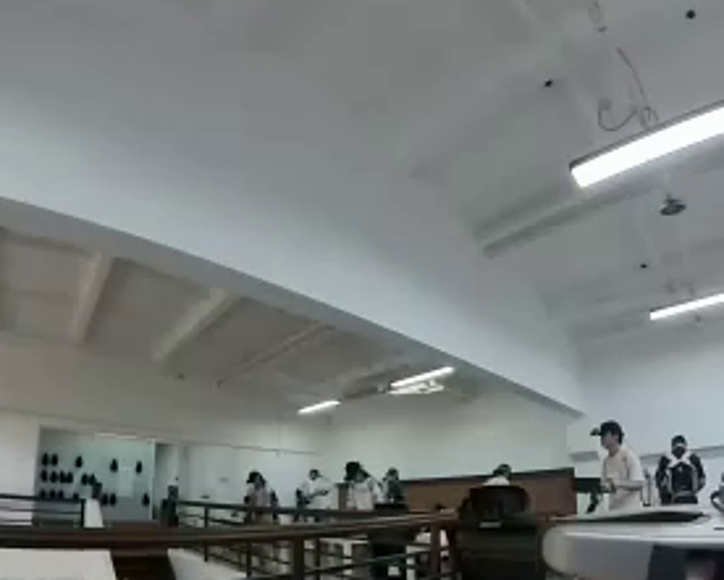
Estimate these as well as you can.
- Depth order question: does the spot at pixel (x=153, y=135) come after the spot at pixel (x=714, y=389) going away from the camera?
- no
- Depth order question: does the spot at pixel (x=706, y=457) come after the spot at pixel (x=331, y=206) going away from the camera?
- yes
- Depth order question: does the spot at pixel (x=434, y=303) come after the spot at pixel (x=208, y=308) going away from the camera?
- no
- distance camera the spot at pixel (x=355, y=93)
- 2.78 metres
